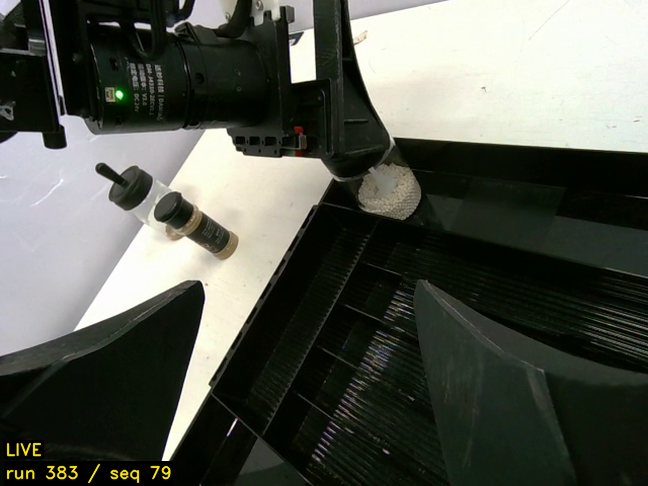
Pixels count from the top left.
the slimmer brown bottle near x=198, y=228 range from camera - 482 millimetres
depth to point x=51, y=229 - 628 millimetres
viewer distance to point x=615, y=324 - 262 millimetres
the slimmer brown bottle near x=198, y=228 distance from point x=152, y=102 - 280 millimetres
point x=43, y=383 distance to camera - 66 millimetres
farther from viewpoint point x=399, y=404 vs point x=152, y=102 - Point x=399, y=404
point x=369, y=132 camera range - 306 millimetres
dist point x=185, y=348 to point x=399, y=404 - 227 millimetres
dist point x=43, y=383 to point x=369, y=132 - 277 millimetres
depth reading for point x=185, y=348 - 133 millimetres
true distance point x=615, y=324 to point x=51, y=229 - 734 millimetres
